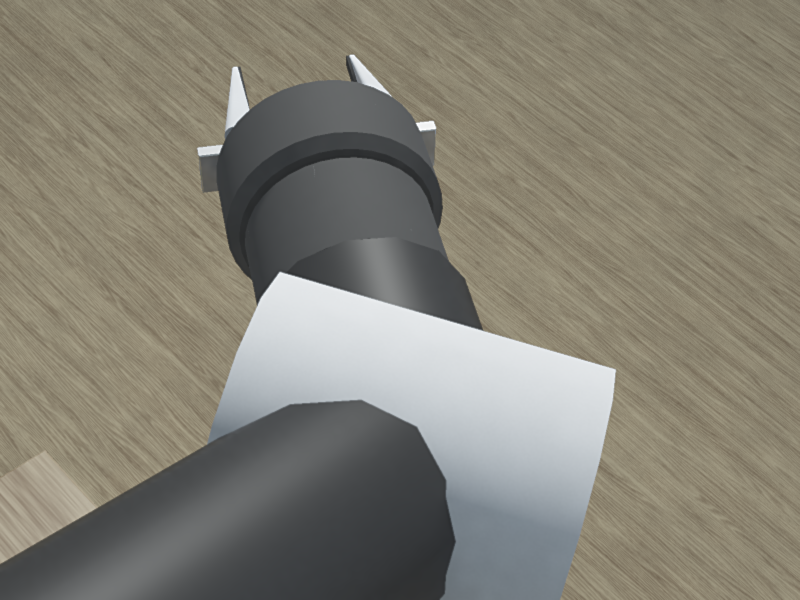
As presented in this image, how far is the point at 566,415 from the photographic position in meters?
0.43

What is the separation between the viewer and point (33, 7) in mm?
2418

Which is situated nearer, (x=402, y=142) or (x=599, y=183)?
(x=402, y=142)

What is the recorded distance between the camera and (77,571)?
0.33 metres

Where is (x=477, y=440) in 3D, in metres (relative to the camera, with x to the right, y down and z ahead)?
(0.022, 0.040, 0.419)

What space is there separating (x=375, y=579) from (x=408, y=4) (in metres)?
2.25

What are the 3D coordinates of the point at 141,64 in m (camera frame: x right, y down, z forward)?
(-0.417, -0.380, 2.361)

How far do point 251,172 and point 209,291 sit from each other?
1549mm

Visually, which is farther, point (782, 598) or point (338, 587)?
point (782, 598)

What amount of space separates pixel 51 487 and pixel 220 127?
1468 millimetres

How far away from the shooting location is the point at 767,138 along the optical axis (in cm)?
244.7

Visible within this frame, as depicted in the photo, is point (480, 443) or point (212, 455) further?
point (480, 443)

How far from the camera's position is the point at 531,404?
1.403 feet

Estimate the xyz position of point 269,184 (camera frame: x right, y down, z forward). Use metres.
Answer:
(-0.047, -0.042, 0.532)

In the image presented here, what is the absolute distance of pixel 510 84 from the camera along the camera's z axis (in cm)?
245.1

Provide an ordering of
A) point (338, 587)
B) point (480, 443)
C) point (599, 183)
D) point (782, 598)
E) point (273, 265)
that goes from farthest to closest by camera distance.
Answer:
point (599, 183) > point (782, 598) > point (273, 265) > point (480, 443) > point (338, 587)

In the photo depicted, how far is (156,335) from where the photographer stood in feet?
6.56

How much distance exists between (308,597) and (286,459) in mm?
42

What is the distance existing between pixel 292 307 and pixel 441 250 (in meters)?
0.09

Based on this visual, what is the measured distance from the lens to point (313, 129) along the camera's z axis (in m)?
0.53

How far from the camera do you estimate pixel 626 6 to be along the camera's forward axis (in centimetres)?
263.7

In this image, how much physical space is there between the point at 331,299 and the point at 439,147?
1.89 metres

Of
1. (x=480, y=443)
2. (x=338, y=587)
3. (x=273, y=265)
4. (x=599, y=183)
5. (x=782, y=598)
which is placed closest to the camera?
(x=338, y=587)
